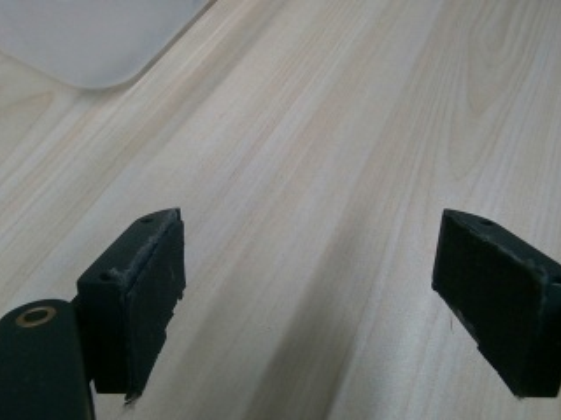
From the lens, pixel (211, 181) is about 15.1 cm away.
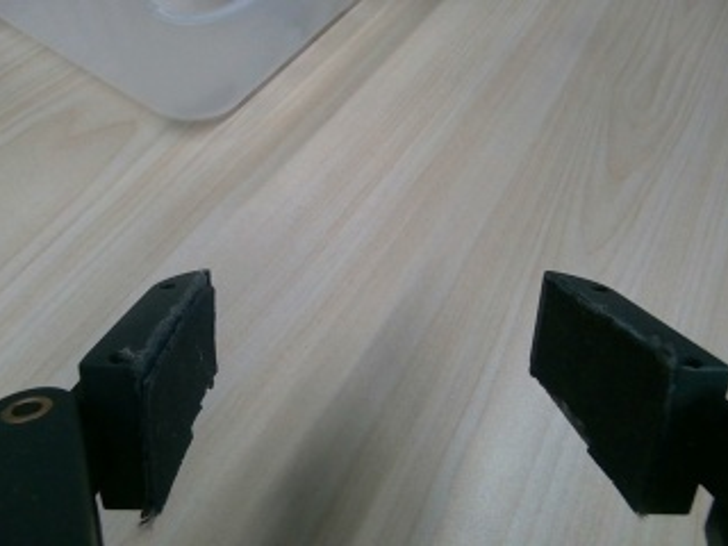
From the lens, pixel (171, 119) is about 18.3 cm away.
